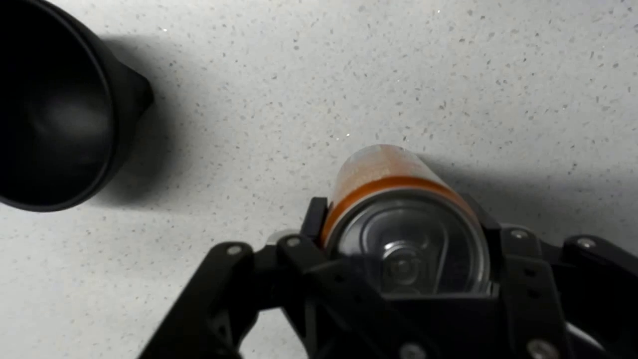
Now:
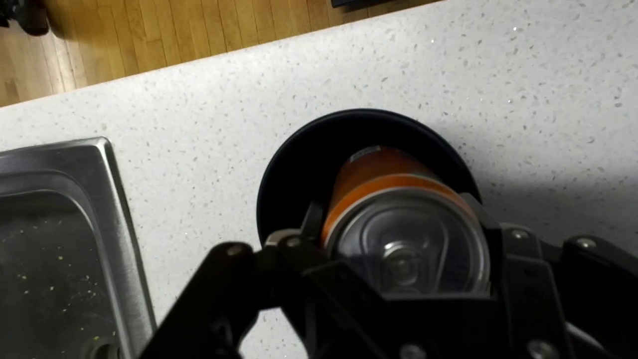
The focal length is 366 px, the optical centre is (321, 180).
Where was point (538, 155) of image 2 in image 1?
[244, 60]
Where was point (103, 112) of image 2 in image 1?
out of view
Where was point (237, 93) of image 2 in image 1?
out of view
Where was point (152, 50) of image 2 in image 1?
out of view
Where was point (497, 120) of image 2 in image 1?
[212, 19]
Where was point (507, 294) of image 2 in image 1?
on the gripper
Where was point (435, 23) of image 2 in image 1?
out of view
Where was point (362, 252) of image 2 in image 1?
moved
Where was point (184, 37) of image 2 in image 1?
out of view
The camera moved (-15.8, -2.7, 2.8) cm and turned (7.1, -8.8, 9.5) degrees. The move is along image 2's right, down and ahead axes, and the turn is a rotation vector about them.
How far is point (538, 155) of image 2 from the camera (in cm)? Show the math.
Same point in image 1: (244, 60)
Lens distortion: small
With the camera's turn undone = (244, 60) rotated by (-7.1, 8.8, -9.5) degrees = (289, 119)
Shift in x = 289 - 538 = -249 px
Pixels from centre = 289 - 321 = -32 px
Depth = (focal length · move right - pixels from centre · move ahead) / shift = (366 · (-15.8) - (-32) · 2.8) / (-249) = (-5782.8 - (-89.6)) / (-249) = -5693.2 / (-249) = 22.9 cm
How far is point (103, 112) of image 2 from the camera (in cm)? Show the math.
Same point in image 1: out of view, so can't triangulate
Estimated depth ≈ 30.3 cm
